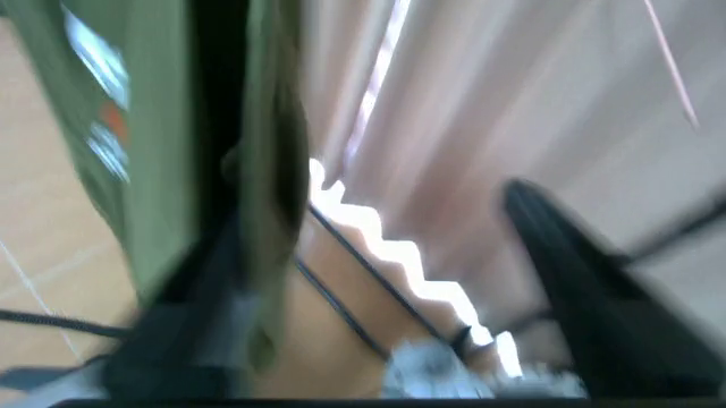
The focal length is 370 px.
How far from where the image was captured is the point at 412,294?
1.064 metres

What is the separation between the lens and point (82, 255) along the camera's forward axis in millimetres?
953

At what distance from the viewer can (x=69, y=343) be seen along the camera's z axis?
2.753 feet

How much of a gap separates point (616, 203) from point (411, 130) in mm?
444

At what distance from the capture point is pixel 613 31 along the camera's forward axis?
0.546 metres

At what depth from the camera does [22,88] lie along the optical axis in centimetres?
118.6

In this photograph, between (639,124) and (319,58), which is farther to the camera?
(319,58)

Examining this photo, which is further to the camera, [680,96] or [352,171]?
[352,171]

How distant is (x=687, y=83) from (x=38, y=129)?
1.564m

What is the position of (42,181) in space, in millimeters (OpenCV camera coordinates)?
(-896, -60, 1038)

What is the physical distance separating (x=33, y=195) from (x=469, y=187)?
1163 millimetres

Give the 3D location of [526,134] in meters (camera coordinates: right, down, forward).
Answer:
(0.322, -0.135, 0.728)

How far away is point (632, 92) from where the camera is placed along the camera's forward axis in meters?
0.577

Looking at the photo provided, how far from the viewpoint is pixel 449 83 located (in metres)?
0.753

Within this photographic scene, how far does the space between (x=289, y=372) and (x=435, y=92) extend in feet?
2.361

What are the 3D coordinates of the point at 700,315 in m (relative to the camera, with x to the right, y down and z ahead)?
(0.672, 0.223, 0.739)

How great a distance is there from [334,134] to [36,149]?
34.60 inches

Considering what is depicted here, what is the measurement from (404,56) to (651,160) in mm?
475

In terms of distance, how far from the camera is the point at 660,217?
0.668 metres

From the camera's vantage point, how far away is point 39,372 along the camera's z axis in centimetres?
59.8

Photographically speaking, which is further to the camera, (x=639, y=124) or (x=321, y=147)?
(x=321, y=147)
